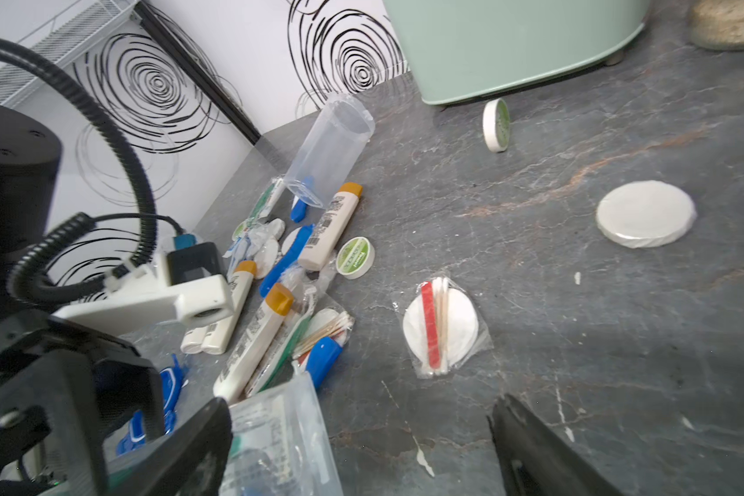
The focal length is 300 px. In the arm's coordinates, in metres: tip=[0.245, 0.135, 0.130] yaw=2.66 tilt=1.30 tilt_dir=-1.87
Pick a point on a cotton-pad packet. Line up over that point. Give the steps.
Cotton-pad packet: at (440, 326)
Spot straight below the gripper: (478, 475)
Offset right in the picture ≈ -0.004 m
Offset up in the picture ≈ 0.085 m
Picture right, in the arm's axes = (cos(yaw), sin(yaw)) = (cos(2.66), sin(2.66)) = (-0.886, 0.463)
Picture up, in the arm's axes = (-sin(yaw), cos(yaw)) = (-0.463, -0.886)
Move = offset right × picture right + offset up × picture up = -0.004 × (-0.886, 0.463) + 0.085 × (-0.463, -0.886) = (-0.036, -0.077) m
New position = tip + move = (0.245, 0.135) + (-0.036, -0.077) = (0.209, 0.058) m
Distance to move = √((-0.036)² + (-0.077)²) = 0.085 m
Lined up to begin with (within 0.02 m)? 0.085 ≥ 0.02, so no
